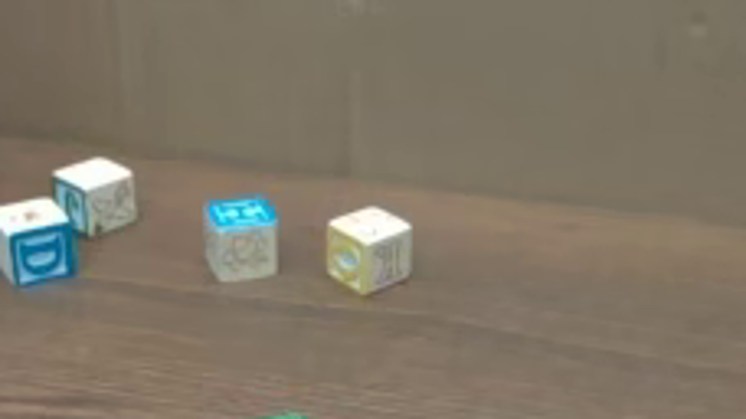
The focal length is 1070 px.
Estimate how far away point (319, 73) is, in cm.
62.6
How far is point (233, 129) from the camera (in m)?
0.653
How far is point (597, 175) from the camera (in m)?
0.620
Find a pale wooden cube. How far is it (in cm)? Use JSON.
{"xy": [368, 237], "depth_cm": 50.8}
